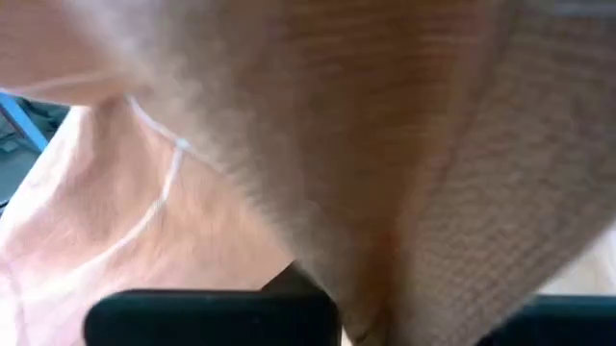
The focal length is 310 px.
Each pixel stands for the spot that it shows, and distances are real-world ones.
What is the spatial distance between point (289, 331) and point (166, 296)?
0.048 ft

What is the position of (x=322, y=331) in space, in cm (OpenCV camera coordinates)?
(0.1, 1.9, 3.7)

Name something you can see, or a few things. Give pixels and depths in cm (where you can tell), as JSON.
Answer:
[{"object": "pink cloth", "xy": [289, 116]}, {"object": "hanging cloth", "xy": [385, 288], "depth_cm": 6.7}]

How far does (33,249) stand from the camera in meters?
0.245

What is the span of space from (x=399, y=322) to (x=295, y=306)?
34mm

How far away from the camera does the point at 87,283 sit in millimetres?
223

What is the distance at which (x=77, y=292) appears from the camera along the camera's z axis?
216 mm

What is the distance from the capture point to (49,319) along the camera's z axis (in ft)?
0.657

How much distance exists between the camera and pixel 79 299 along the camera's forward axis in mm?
211

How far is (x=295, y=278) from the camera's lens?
6.3 cm

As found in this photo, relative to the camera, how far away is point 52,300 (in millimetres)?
212

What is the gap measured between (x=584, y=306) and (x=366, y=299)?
4.7cm

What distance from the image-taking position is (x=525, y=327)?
0.034 m

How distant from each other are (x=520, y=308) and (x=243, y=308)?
0.032 meters

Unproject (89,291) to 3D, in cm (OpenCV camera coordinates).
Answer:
(-15.5, 8.1, 21.6)
